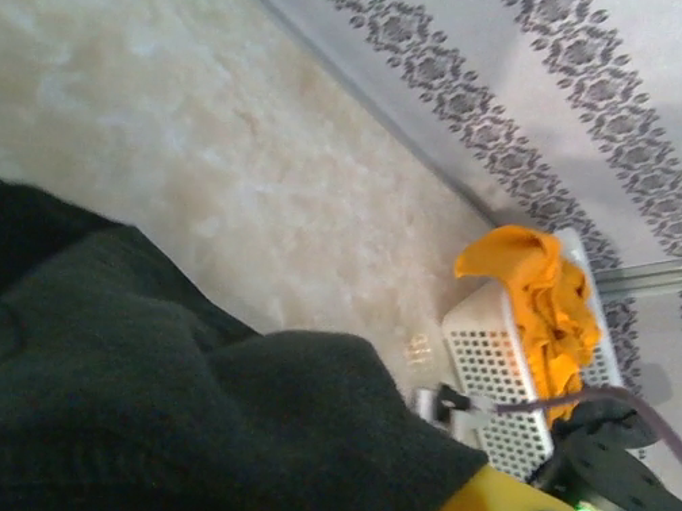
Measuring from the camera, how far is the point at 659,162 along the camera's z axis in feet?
2.019

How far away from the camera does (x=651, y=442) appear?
2.230 feet

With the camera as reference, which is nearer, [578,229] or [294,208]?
[294,208]

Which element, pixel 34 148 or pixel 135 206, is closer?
pixel 34 148

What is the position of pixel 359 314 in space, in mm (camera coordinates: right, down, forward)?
(18, 56, 509)

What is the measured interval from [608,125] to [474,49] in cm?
18.3

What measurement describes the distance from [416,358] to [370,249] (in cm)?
12.7

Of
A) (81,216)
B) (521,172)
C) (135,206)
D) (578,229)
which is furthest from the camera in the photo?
(578,229)

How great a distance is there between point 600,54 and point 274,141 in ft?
1.064

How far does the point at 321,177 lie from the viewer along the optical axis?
506mm

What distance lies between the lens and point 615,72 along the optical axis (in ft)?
1.698

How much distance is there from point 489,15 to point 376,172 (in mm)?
186

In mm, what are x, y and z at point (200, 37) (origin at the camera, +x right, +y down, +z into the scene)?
(-113, -176, 433)

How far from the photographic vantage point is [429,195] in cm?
64.0

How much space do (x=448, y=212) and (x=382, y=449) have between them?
0.610m

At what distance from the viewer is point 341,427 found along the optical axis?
73 millimetres

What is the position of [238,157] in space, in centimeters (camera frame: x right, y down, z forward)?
(-8.3, -8.0, 43.8)

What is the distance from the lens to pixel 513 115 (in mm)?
594

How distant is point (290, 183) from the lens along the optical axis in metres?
0.474

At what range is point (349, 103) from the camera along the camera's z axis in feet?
1.835

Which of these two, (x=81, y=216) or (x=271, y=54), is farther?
(x=271, y=54)

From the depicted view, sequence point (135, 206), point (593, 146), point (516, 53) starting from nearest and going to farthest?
point (135, 206) → point (516, 53) → point (593, 146)

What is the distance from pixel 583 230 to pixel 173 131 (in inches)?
23.95
